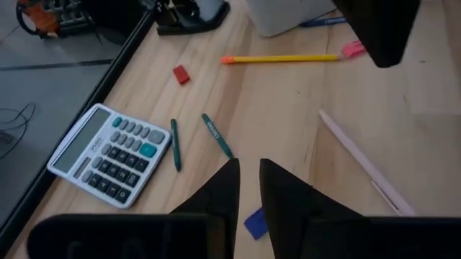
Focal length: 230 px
If you cropped rows off the top of the photo one at a time, which of the blue eraser near (255,222) or the red eraser near (180,71) would disappear first? Format: JSON
=> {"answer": "the red eraser"}
Putting the blue eraser near (255,222) into the spot the red eraser near (180,71) currently occupies means moving it which way in the image, right or left? Format: JSON
=> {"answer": "left"}
Consider two statements: the blue eraser near (255,222) is to the right of the red eraser near (180,71), and the blue eraser near (255,222) is to the left of the red eraser near (180,71). Which statement holds, the first claim or the second claim? Format: JSON
=> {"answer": "the first claim"}
If the camera's far clipping plane were pulled steadily inward, which of the blue eraser near (255,222) or the red eraser near (180,71) would get clipped first? Format: JSON
=> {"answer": "the red eraser"}
